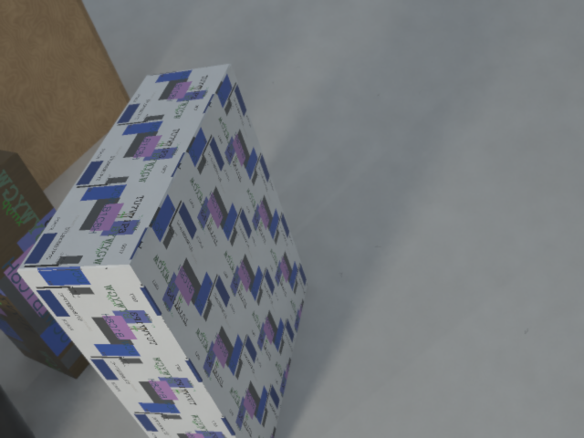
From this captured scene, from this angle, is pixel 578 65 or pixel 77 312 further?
pixel 578 65

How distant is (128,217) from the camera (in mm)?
300

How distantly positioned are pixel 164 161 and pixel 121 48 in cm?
76.9

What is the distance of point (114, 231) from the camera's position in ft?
0.968

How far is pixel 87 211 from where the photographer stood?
313 mm

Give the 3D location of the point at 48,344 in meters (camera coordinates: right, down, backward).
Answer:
(-0.191, 0.098, -0.487)

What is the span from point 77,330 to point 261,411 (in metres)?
0.147

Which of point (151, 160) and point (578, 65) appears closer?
point (151, 160)

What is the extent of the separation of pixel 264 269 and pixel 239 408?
0.097m

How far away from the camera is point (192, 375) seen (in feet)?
1.081

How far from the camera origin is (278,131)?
719mm

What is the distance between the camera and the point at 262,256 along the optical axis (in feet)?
1.411

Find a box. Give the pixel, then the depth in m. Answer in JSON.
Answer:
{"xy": [178, 263], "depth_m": 0.315}

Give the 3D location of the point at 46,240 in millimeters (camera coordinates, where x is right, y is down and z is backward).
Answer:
(-120, 10, -303)

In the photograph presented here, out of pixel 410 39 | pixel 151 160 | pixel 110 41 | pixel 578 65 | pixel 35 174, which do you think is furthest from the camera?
pixel 110 41

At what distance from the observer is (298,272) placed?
20.02 inches

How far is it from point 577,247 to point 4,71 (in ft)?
1.990

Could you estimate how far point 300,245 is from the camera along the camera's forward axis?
0.569m
